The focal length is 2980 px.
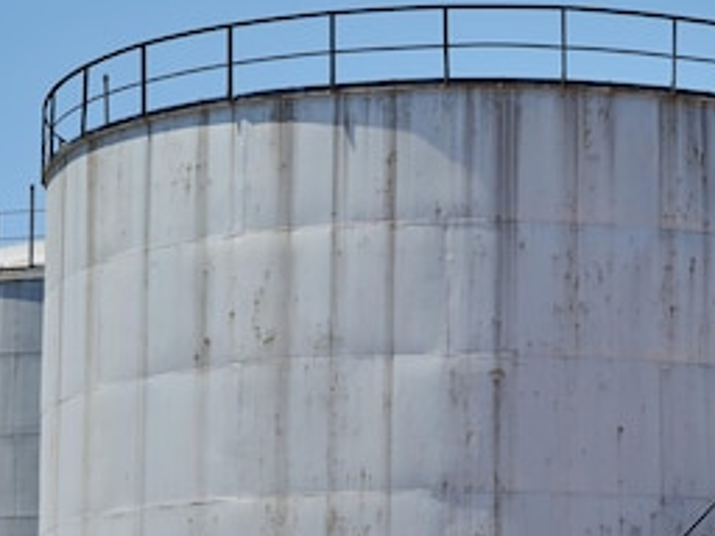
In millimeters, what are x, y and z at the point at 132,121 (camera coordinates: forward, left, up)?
(39844, 3011, 1963)

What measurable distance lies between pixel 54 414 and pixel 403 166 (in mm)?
6977

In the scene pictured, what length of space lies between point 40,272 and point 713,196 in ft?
56.1

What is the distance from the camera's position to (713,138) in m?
38.1

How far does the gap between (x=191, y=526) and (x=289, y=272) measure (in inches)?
136

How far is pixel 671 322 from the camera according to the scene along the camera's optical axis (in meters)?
37.4

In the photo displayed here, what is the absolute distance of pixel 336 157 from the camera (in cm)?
3763

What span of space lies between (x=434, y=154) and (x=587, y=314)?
9.06ft

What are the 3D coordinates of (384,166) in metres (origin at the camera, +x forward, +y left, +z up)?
(37.39, -0.33, 1.28)

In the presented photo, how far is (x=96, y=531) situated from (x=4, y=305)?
13173 millimetres

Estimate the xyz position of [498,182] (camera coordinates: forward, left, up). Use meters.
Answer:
(37.19, -1.76, 1.06)

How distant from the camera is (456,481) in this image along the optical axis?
3651cm

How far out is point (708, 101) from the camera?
1505 inches

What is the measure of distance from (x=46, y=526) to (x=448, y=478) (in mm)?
7192

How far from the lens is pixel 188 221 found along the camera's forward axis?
3867 centimetres

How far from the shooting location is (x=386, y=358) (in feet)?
121

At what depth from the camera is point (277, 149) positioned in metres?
38.0

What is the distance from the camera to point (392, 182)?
37.3m
